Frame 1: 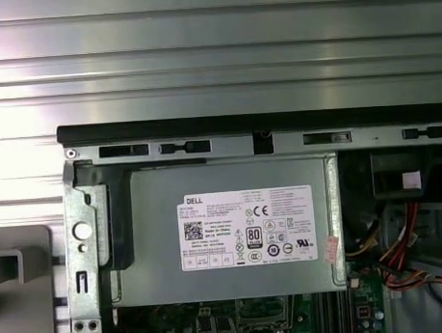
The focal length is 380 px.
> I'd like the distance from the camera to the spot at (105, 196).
Its depth is about 19.8 centimetres.
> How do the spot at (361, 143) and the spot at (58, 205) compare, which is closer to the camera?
The spot at (361, 143) is closer to the camera.
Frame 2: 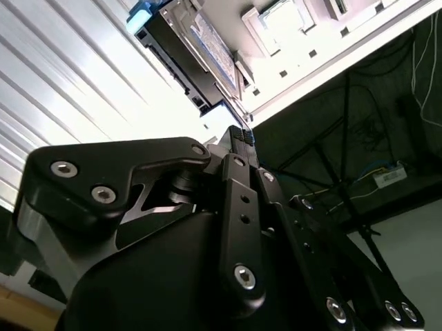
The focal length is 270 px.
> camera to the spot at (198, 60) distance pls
17.8 centimetres from the camera.
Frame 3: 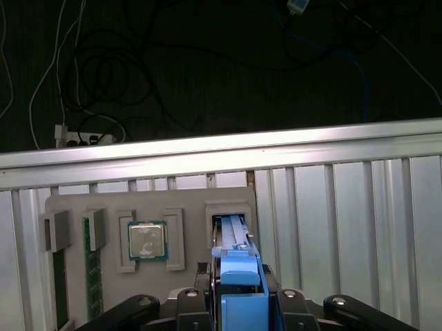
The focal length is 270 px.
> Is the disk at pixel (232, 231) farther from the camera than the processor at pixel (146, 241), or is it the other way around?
The processor is farther.
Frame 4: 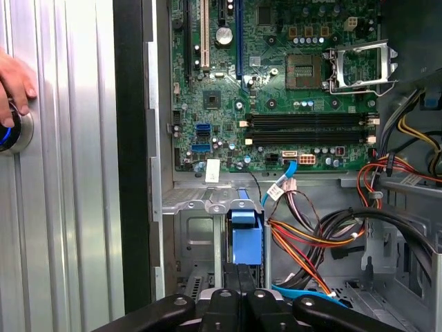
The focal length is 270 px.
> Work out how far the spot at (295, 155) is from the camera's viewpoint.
I'd say 32.4 centimetres.
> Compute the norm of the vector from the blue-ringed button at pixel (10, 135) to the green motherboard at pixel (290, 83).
About 35.0 centimetres apart.
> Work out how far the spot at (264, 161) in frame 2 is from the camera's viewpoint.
Roughly 142.6 centimetres.
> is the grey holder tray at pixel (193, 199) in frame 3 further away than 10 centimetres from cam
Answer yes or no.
Yes.
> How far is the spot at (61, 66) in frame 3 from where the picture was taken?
The spot at (61, 66) in frame 3 sits about 111.0 centimetres away.
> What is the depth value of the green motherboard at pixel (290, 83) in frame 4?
Estimated at 32.6 centimetres.
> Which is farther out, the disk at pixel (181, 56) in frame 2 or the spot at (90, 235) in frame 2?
The disk at pixel (181, 56) in frame 2, I'd say.
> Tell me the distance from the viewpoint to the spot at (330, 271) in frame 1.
21.9 centimetres or so.
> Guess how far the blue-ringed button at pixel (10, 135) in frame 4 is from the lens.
The camera is 33.6 centimetres from the blue-ringed button at pixel (10, 135) in frame 4.
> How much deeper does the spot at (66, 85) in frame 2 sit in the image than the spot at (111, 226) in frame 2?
It's 27.4 centimetres farther away.
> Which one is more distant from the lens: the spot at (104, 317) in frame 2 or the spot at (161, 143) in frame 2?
Farther: the spot at (161, 143) in frame 2
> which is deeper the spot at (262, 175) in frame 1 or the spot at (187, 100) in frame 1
The spot at (187, 100) in frame 1 is the more distant one.
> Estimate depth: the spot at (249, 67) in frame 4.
Roughly 32.7 centimetres.
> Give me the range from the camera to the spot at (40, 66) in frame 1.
I'd estimate 37.3 centimetres.
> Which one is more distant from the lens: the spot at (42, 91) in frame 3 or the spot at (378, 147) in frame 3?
It would be the spot at (42, 91) in frame 3.
